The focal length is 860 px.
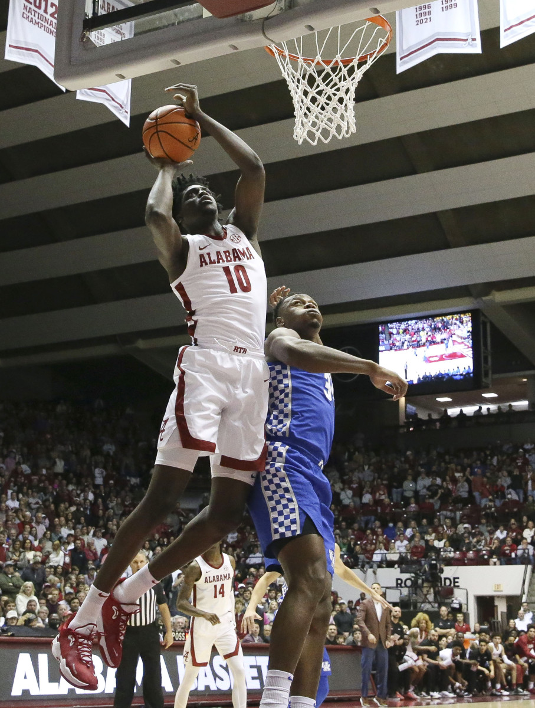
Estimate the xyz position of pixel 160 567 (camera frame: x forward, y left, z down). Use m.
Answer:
(3.97, 0.50, 0.99)

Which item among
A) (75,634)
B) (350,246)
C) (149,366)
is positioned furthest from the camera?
(149,366)

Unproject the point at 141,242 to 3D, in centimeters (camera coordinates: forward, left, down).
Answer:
(2492, 367, -325)

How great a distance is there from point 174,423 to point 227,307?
2.18 ft

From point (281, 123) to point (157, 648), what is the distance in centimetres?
1511

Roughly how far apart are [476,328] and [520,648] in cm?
979

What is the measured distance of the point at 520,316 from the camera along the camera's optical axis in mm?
25812

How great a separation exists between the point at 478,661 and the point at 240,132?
1334cm

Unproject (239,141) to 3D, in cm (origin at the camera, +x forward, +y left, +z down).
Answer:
(441, 15, -109)

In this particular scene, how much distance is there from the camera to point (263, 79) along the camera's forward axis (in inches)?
776

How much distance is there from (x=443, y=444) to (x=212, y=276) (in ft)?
87.3

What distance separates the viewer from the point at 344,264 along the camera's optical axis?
80.3 ft

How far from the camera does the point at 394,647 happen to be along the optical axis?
13633mm

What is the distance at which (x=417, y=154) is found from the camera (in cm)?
2127

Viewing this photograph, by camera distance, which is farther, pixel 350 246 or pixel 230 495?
pixel 350 246

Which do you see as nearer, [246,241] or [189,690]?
[246,241]

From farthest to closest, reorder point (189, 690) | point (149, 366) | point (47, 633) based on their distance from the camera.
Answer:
1. point (149, 366)
2. point (47, 633)
3. point (189, 690)

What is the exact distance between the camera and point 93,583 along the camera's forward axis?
3.93 metres

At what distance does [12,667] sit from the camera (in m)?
8.86

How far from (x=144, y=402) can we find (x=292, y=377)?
29.6m

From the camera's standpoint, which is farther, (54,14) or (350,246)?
(350,246)

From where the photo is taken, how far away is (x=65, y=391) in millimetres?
32625

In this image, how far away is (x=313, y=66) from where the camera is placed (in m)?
8.20
